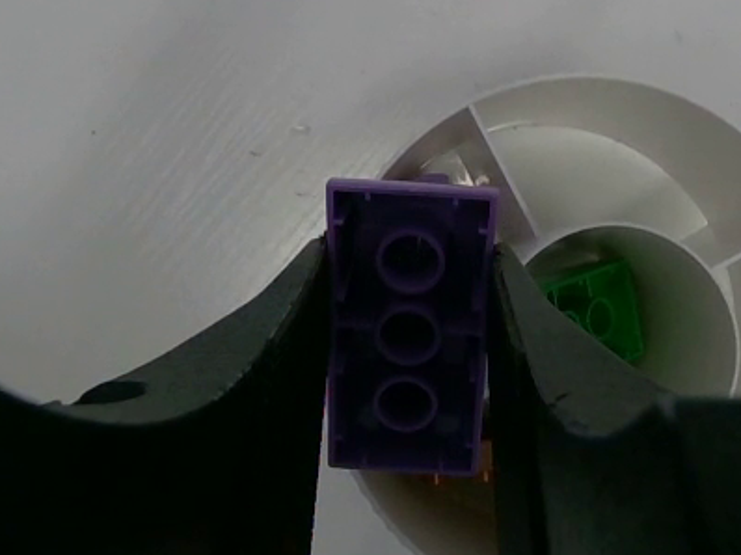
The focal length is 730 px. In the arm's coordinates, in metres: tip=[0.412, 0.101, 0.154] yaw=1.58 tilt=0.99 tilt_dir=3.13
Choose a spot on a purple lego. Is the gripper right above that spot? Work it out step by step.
Purple lego: pixel (410, 241)
Going straight down, the gripper lands at: (413, 257)
Error right in the picture ≈ 0.000 m
Error up in the picture ≈ 0.003 m
Picture right, in the arm's axes = (cos(yaw), sin(yaw)) = (cos(1.58), sin(1.58)) = (-0.009, 1.000)
Picture up, in the arm's axes = (-sin(yaw), cos(yaw)) = (-1.000, -0.009)
Move = error right × picture right + error up × picture up = 0.000 × (-0.009, 1.000) + 0.003 × (-1.000, -0.009) = (-0.003, 0.000) m
Target = tip + move = (0.412, 0.101) + (-0.003, 0.000) = (0.409, 0.101) m
Distance to move = √((-0.003)² + 0.000²) = 0.003 m
Lined up (within 0.02 m)? 0.003 < 0.02, so yes
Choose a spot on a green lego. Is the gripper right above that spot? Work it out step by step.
Green lego: pixel (596, 295)
Going straight down, the gripper lands at: (413, 257)
Error right in the picture ≈ 0.057 m
Error up in the picture ≈ -0.013 m
Picture right, in the arm's axes = (cos(yaw), sin(yaw)) = (cos(1.58), sin(1.58)) = (-0.009, 1.000)
Picture up, in the arm's axes = (-sin(yaw), cos(yaw)) = (-1.000, -0.009)
Move = error right × picture right + error up × picture up = 0.057 × (-0.009, 1.000) + (-0.013) × (-1.000, -0.009) = (0.012, 0.057) m
Target = tip + move = (0.412, 0.101) + (0.012, 0.057) = (0.424, 0.158) m
Distance to move = √(0.012² + 0.057²) = 0.058 m
Lined up (within 0.02 m)? 0.058 ≥ 0.02, so no
